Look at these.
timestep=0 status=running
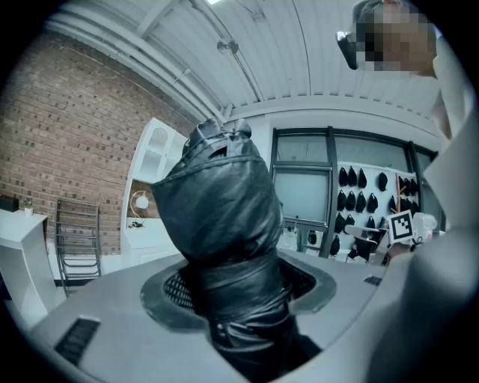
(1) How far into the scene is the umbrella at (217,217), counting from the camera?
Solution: Approximately 2.6 inches
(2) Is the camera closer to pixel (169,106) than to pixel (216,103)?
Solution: Yes
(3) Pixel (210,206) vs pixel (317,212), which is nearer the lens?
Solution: Pixel (210,206)
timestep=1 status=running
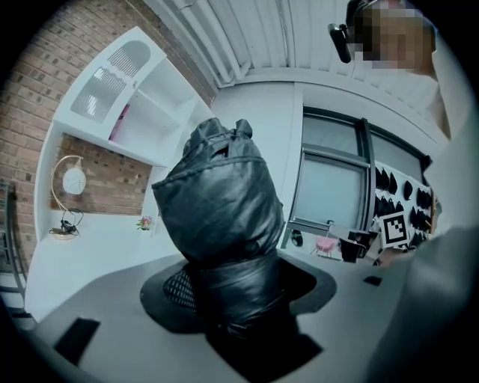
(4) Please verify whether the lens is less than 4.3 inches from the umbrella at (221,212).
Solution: Yes
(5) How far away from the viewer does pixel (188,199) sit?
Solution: Approximately 2.6 inches
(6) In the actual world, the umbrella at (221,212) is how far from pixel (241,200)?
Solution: Approximately 0.6 inches
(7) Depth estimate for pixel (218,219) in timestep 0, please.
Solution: Approximately 2.6 inches
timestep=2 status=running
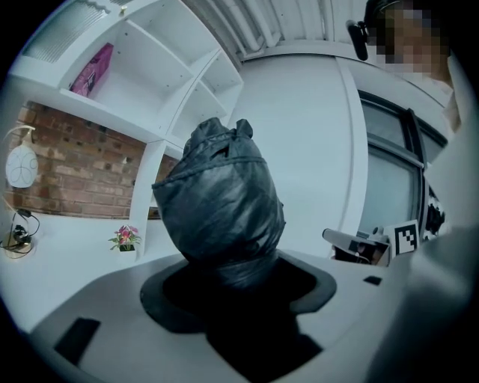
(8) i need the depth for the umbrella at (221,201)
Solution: Approximately 2.7 inches
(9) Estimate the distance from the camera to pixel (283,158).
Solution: Approximately 25.6 inches
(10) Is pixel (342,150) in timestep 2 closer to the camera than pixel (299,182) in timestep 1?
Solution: Yes
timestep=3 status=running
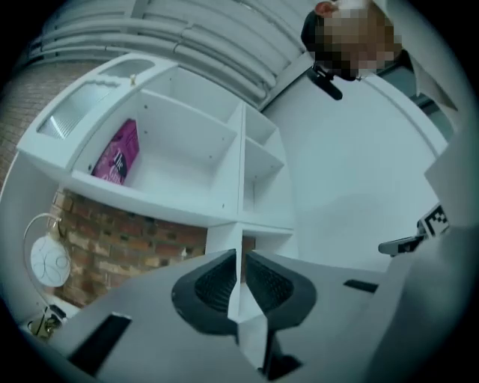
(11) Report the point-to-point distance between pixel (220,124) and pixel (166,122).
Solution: Approximately 8.6 inches
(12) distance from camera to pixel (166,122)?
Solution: Approximately 14.1 inches
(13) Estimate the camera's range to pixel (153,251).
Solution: Approximately 15.1 inches
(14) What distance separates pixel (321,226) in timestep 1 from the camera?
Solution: Approximately 39.1 inches
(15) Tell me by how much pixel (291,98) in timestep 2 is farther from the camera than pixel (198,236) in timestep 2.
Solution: Approximately 23.7 inches
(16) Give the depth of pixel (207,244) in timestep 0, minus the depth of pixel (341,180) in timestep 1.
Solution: -38.8 inches
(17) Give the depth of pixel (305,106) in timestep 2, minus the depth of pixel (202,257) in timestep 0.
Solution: 21.8 inches
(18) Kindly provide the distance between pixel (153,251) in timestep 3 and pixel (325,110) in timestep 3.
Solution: Approximately 52.6 inches
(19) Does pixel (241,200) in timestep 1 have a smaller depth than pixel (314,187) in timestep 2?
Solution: Yes
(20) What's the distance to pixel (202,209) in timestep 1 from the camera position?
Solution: Approximately 2.6 inches
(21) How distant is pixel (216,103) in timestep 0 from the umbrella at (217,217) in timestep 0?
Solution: Approximately 97.3 inches
